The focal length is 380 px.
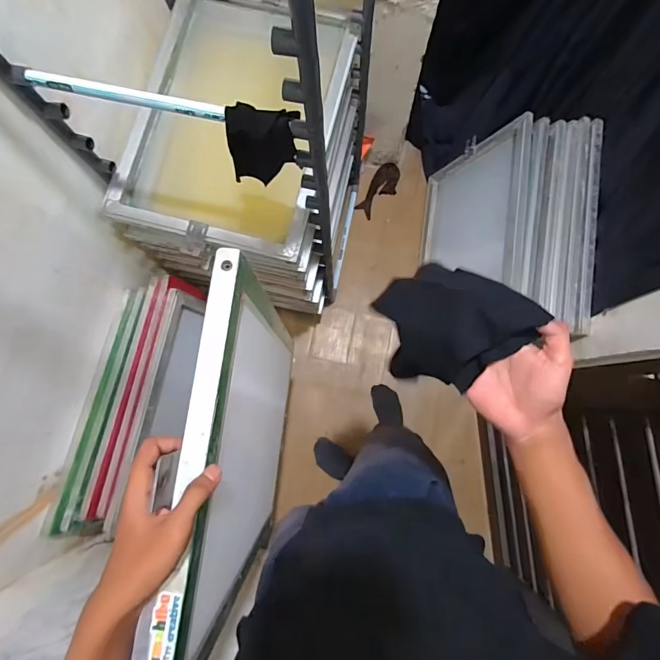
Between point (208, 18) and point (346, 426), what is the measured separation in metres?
1.306

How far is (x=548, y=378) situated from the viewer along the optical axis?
1.216 ft

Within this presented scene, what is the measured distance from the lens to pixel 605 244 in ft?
3.403

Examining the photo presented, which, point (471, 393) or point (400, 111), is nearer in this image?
point (471, 393)

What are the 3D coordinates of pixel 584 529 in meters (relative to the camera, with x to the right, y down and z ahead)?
(0.245, 0.192, 0.365)

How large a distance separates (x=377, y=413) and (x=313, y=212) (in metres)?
0.882

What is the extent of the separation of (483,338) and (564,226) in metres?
0.932

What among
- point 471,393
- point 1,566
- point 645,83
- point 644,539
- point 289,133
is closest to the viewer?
point 471,393

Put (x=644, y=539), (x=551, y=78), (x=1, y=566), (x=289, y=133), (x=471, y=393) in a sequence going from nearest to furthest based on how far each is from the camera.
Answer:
(x=471, y=393) → (x=289, y=133) → (x=644, y=539) → (x=1, y=566) → (x=551, y=78)

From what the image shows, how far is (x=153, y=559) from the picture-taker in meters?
0.309

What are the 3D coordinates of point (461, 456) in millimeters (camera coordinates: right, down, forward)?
(485, 466, 1390)

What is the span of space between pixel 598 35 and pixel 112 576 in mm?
1577

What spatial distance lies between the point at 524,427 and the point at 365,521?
23.1 centimetres

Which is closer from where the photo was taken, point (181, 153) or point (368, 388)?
point (181, 153)

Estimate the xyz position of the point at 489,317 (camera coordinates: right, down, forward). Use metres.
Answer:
(0.160, -0.012, 0.378)

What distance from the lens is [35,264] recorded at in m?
0.769

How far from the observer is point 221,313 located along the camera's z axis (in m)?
0.387

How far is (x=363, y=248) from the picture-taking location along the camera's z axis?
1601mm

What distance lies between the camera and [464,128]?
4.982 feet

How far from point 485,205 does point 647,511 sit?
94.0cm

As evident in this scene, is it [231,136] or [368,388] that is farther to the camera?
[368,388]

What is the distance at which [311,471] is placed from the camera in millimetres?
1408

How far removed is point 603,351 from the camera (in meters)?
0.989
